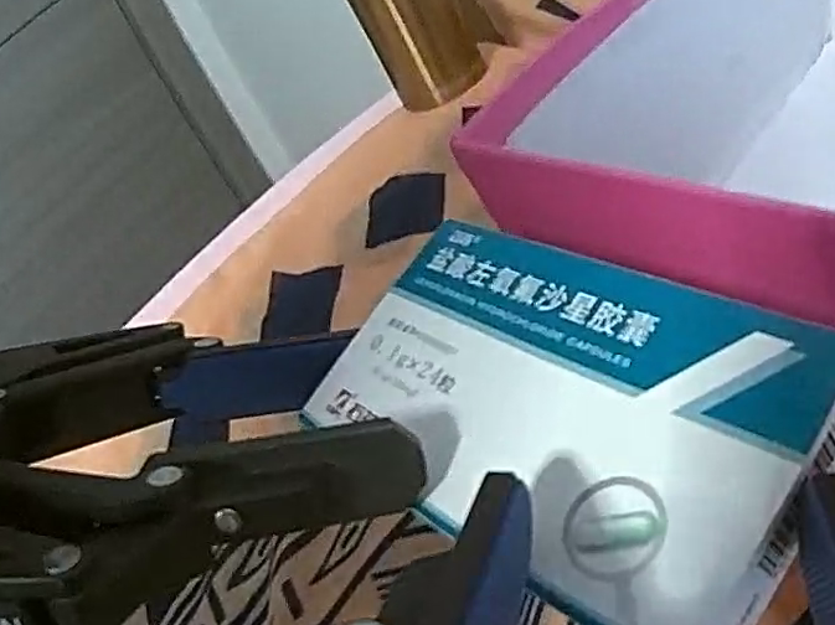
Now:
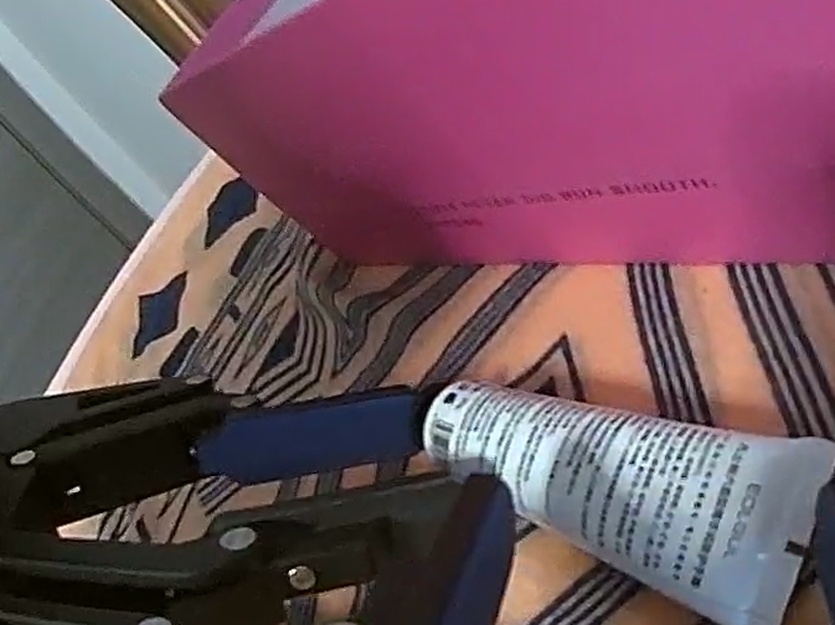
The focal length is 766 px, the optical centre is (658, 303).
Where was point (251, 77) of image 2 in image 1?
[643, 209]
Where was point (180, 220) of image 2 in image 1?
[325, 193]
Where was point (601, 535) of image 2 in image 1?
out of view
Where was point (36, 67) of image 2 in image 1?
out of view
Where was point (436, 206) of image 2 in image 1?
hidden
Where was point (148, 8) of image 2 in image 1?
out of view
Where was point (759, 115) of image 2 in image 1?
out of view
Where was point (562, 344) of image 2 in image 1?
out of view
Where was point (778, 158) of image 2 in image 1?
out of view
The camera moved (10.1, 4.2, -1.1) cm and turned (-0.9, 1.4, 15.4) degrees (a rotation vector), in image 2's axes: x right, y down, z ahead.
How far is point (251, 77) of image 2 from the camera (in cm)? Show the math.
In image 1: (643, 209)
Lens distortion: too large to triangulate
Depth by eye ≈ 18.8 cm
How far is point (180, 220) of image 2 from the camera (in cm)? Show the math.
In image 1: (325, 193)
Lens distortion: too large to triangulate
Depth by eye ≈ 46.2 cm
